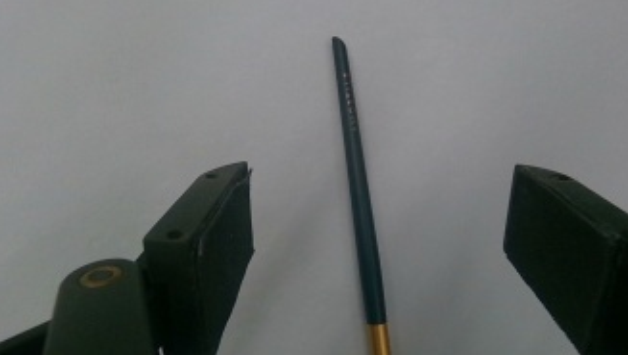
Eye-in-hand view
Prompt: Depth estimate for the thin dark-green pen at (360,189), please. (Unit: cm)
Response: 15.7 cm

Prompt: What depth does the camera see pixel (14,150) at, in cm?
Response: 16.0 cm

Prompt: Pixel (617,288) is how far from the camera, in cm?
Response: 6.7 cm

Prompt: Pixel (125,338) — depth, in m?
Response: 0.058 m

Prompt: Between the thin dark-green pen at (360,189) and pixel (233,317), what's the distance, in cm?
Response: 6.7 cm

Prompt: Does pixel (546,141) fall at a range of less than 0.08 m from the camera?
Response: no

